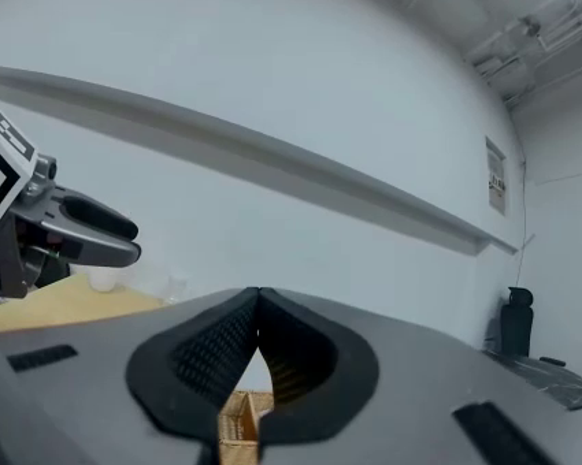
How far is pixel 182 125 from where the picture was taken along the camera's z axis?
0.72m

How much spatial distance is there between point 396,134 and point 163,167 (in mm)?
1081

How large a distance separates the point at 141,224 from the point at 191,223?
8.16 inches

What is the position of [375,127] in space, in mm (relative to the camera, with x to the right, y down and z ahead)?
(404, -464, 849)

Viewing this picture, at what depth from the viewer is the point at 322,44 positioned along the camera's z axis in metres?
0.75

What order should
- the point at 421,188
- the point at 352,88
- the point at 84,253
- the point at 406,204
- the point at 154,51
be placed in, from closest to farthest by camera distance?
the point at 84,253, the point at 154,51, the point at 352,88, the point at 421,188, the point at 406,204

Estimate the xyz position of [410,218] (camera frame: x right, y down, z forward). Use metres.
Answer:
(0.688, -0.064, 1.135)

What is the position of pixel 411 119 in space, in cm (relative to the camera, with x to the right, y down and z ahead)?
(66.2, -56.8, 93.1)

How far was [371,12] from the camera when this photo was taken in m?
0.86

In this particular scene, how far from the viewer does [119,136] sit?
25.07 inches

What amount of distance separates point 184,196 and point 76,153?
56.4cm

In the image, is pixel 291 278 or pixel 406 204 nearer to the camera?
pixel 291 278

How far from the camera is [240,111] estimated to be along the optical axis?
65.0 cm

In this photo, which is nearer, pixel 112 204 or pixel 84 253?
pixel 84 253

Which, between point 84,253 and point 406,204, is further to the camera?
point 406,204

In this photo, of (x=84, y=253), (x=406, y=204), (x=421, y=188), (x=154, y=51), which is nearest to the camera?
(x=84, y=253)

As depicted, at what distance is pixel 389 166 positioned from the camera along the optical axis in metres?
0.87

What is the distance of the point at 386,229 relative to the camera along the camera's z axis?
1.08 metres

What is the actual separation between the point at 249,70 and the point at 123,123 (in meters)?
0.60

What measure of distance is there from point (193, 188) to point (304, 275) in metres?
0.61

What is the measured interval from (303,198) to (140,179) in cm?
71.0

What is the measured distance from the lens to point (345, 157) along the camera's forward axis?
79.4cm

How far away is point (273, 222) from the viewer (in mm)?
881
